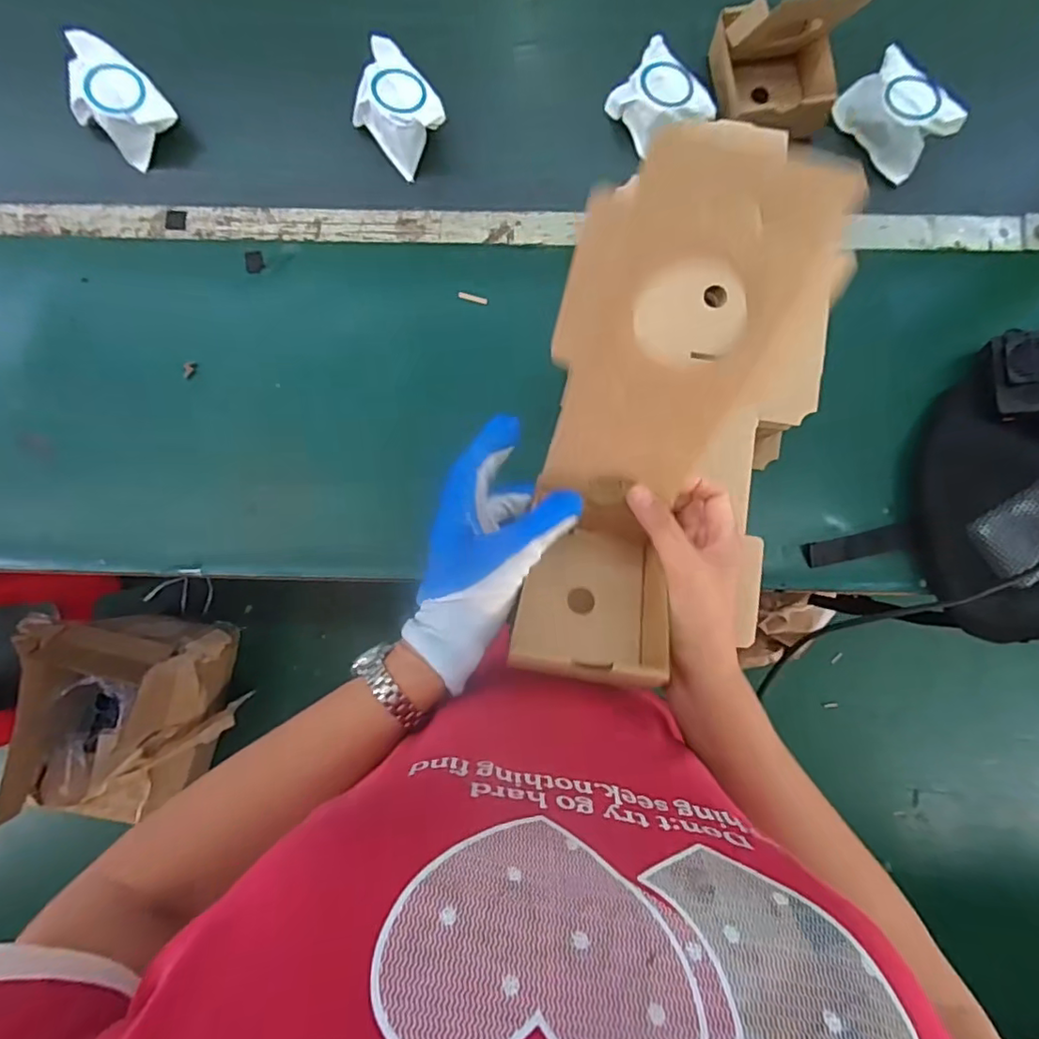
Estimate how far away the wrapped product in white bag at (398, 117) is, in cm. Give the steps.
Edges: (372, 35), (412, 181)
True size ≈ 15.8 cm
Size in the image = √((412 − 372)² + (181 − 35)²) = 151 px
Focal length ≈ 570 px
Depth = focal length × true size ÷ size in the image = 570 × 15.8 ÷ 151 = 59.6 cm
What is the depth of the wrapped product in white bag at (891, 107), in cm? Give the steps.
Edges: (841, 93), (915, 168)
True size ≈ 11.0 cm
Size in the image = √((915 − 841)² + (168 − 93)²) = 105 px
Depth = focal length × true size ÷ size in the image = 570 × 11.0 ÷ 105 = 59.7 cm
